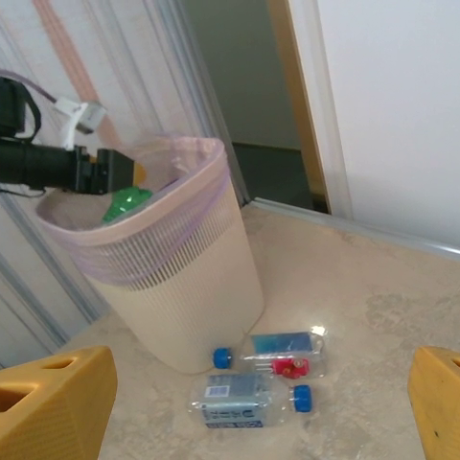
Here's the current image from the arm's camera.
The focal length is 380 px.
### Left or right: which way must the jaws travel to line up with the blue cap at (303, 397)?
Right.

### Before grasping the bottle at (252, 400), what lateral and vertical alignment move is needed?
0.013 meters left and 0.334 meters down.

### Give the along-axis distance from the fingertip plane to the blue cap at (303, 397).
0.258 meters.

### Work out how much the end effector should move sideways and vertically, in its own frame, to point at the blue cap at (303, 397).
0.051 meters right and 0.330 meters down.

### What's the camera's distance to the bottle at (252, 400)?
0.473 meters.

